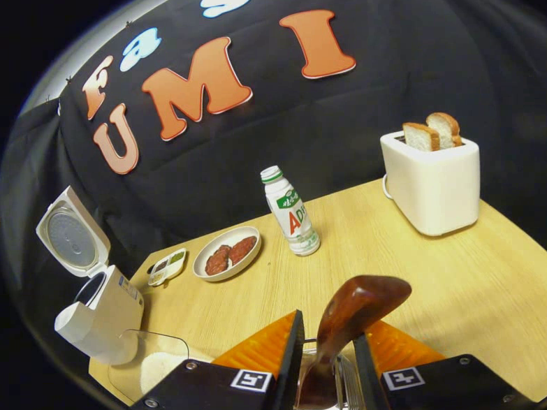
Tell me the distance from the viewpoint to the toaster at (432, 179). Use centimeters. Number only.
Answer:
25.5
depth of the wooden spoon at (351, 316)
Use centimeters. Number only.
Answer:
8.4
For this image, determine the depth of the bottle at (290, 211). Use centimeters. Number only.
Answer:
40.3
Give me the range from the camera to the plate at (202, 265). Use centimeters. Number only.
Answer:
57.3
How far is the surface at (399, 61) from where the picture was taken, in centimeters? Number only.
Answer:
47.0
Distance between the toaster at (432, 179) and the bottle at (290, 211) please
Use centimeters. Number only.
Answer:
24.5
